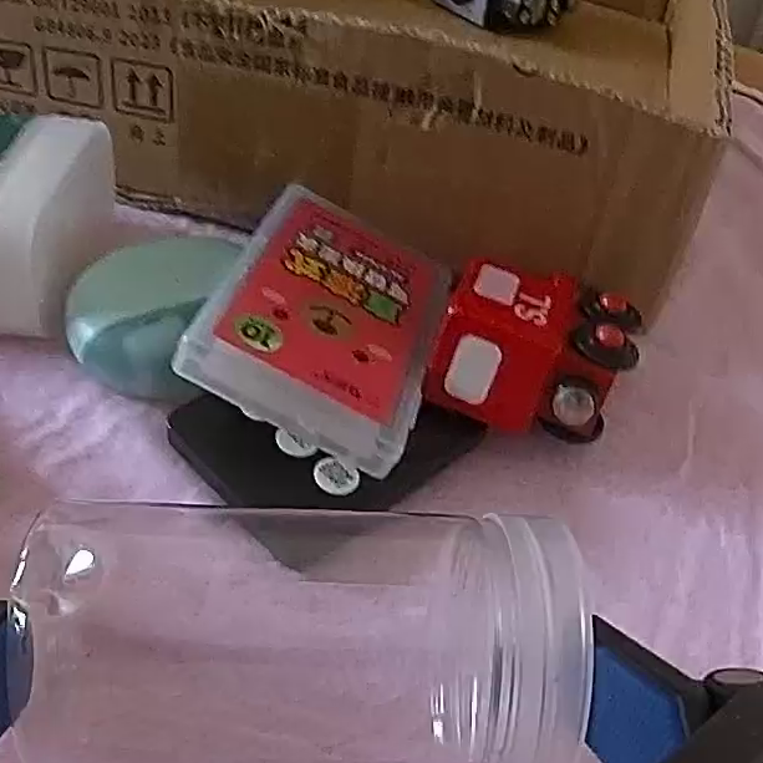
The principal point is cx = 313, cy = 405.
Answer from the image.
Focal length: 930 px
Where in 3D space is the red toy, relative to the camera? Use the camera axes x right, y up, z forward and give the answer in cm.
5.4, 1.2, 21.6
